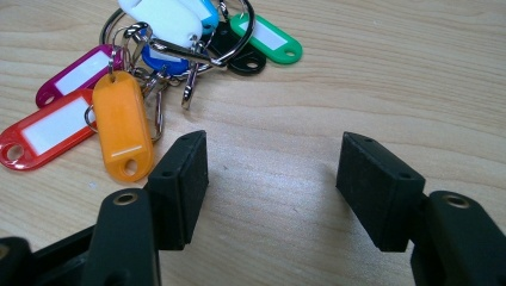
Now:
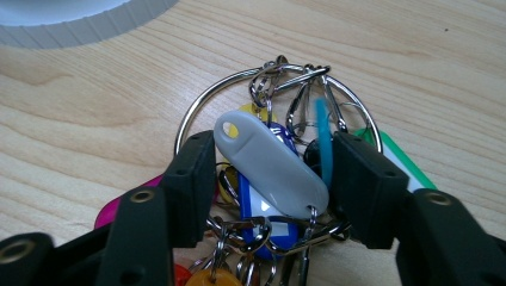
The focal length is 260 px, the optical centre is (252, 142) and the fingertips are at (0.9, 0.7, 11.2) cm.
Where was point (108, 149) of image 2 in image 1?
[46, 44]
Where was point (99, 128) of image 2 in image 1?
[40, 32]
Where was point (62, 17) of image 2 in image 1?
out of view
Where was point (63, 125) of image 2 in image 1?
[10, 33]
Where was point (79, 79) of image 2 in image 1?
[25, 6]
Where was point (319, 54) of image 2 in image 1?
out of view
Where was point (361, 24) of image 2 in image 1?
out of view
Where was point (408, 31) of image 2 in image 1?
out of view
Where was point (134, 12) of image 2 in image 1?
out of view
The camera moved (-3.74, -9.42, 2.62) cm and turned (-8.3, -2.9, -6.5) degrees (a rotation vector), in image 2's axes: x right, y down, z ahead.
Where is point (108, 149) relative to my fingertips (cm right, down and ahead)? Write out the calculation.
In image 1: (46, 44)
Lens distortion: small
Corrected for the turn = (46, 44) rotated by (8.3, 2.9, 6.5) degrees = (67, -20)
Parallax in y = -20 − 149 = -169 px
Pixels from centre = -20 − 142 = -162 px
Depth = (focal length × move down − pixels from centre × move ahead) ÷ parallax = (260 × (-9.42) − (-162) × 2.62) ÷ (-169) = (-2449.2 − (-424.44)) ÷ (-169) = -2024.76 ÷ (-169) = 12.0 cm
Right of the camera = (x − centre x) × depth ÷ focal length = (108 − 252) × 12.0 ÷ 260 = -6.6 cm
Down from the camera = (y − centre y) × depth ÷ focal length = (149 − 142) × 12.0 ÷ 260 = 0.3 cm
From the fingertips = (right, down, depth) − fingertips = (-6.6, 0.3, 12.0) − (0.9, 0.7, 11.2) = (-7.5, -0.4, 0.8) cm
Between the fingers? no
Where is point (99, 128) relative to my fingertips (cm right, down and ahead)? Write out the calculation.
In image 1: (40, 32)
Lens distortion: small
Corrected for the turn = (40, 32) rotated by (8.3, 2.9, 6.5) degrees = (61, -34)
Parallax in y = -34 − 128 = -162 px
Pixels from centre = -34 − 142 = -176 px
Depth = (focal length × move down − pixels from centre × move ahead) ÷ parallax = (260 × (-9.42) − (-176) × 2.62) ÷ (-162) = (-2449.2 − (-461.12)) ÷ (-162) = -1988.08 ÷ (-162) = 12.3 cm
Right of the camera = (x − centre x) × depth ÷ focal length = (99 − 252) × 12.3 ÷ 260 = -7.2 cm
Down from the camera = (y − centre y) × depth ÷ focal length = (128 − 142) × 12.3 ÷ 260 = -0.7 cm
From the fingertips = (right, down, depth) − fingertips = (-7.2, -0.7, 12.3) − (0.9, 0.7, 11.2) = (-8.1, -1.4, 1.1) cm
Between the fingers? no
